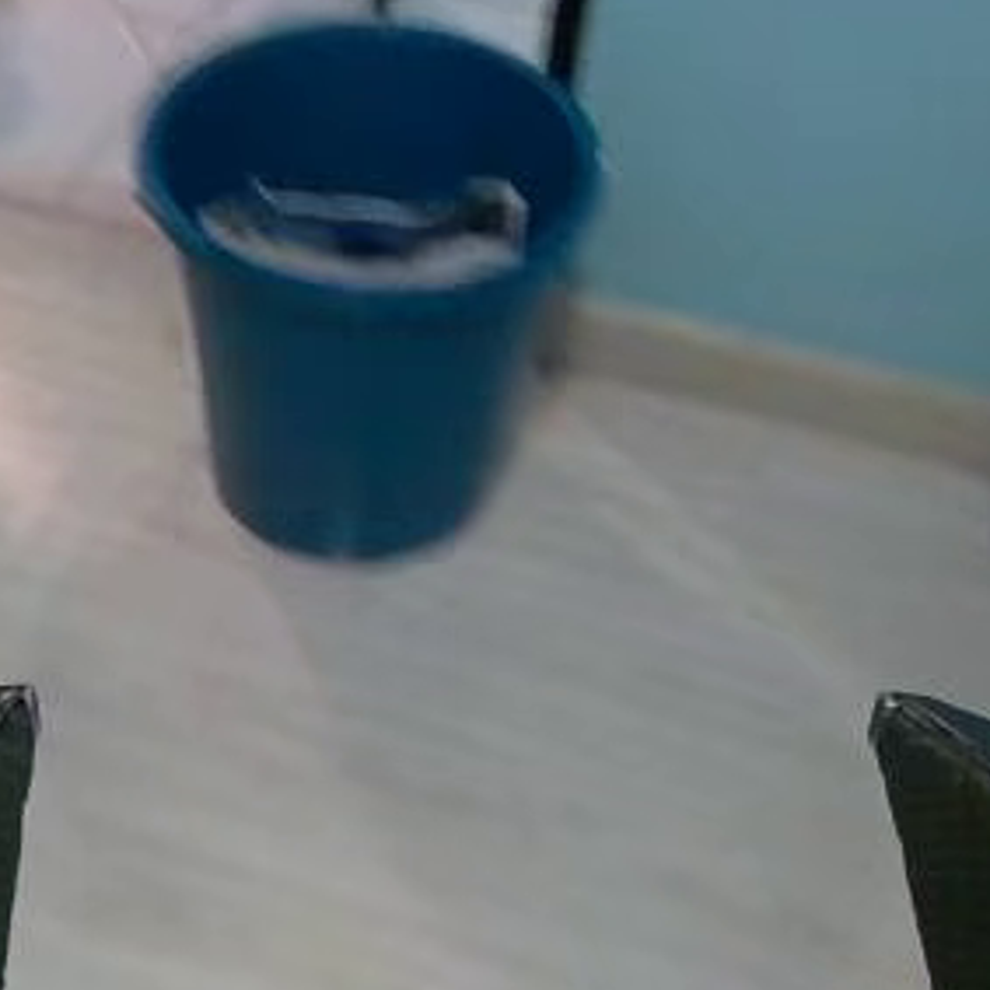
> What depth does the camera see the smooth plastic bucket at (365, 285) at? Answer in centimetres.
78.7 centimetres or so.
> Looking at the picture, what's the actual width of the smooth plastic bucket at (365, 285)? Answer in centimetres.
23.6 centimetres
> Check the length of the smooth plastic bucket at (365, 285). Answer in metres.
Roughly 0.344 metres.
